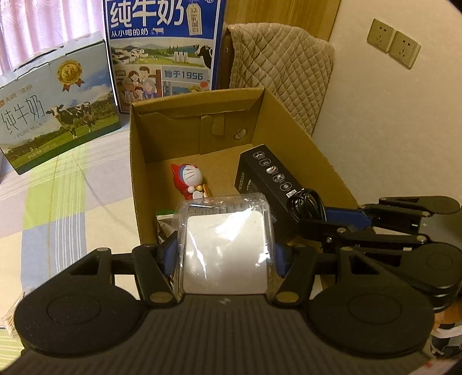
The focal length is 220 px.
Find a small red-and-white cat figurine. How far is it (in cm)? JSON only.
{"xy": [188, 177], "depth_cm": 30.7}
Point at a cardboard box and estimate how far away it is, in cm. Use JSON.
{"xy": [57, 100], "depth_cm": 27.8}
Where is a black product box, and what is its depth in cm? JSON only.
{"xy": [260, 171], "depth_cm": 28.0}
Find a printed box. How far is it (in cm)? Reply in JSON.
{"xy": [164, 44], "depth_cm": 31.7}
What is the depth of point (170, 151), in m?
0.364
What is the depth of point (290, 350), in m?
0.039
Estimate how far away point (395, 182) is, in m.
0.529
